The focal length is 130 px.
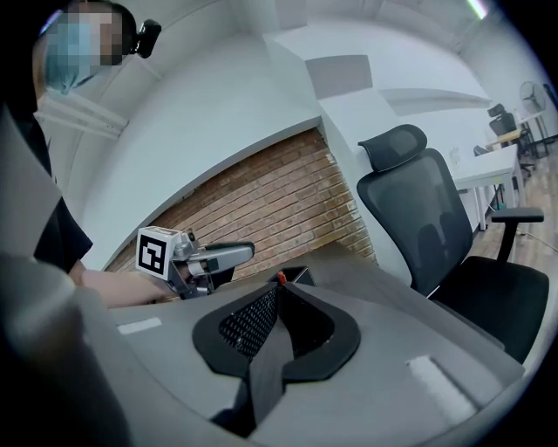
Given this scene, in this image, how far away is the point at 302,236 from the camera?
0.745m

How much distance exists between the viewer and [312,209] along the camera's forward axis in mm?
735

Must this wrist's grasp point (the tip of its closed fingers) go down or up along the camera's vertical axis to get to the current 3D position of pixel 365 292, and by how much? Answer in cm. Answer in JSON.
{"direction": "down", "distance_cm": 12.2}

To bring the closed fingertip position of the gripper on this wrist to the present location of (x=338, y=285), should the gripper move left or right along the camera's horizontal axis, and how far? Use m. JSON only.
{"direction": "right", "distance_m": 0.176}

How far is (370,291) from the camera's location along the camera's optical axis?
0.831 feet

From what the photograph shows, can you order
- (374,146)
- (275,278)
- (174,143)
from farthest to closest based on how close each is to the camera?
1. (174,143)
2. (374,146)
3. (275,278)

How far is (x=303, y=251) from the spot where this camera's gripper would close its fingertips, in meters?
0.669

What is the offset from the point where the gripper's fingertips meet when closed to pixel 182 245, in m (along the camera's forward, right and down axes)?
(0.078, -0.153, -0.010)

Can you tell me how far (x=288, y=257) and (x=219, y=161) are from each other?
2.197 feet

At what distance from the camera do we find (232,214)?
31.08 inches

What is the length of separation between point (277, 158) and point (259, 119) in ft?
0.814

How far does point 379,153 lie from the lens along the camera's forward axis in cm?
39.6

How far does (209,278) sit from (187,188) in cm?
73.0

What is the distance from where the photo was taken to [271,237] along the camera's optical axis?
765 mm

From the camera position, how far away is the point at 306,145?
728 mm

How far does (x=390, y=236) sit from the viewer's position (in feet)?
1.230

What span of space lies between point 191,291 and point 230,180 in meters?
0.727

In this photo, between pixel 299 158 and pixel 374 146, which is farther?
pixel 299 158

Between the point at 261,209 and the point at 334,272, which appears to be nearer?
the point at 334,272

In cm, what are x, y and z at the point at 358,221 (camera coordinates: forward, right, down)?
(70.5, 45.8, 1.2)

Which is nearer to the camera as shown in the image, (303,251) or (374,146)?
(374,146)

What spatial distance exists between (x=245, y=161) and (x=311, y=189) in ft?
1.460

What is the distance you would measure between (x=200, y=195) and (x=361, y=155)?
96.7cm

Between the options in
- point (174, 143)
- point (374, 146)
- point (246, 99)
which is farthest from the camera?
point (174, 143)

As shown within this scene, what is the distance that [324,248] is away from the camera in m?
0.683

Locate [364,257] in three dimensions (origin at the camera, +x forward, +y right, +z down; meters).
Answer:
(0.705, 0.512, 0.230)

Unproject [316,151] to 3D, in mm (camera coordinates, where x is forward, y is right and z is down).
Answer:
(723, 212, -405)
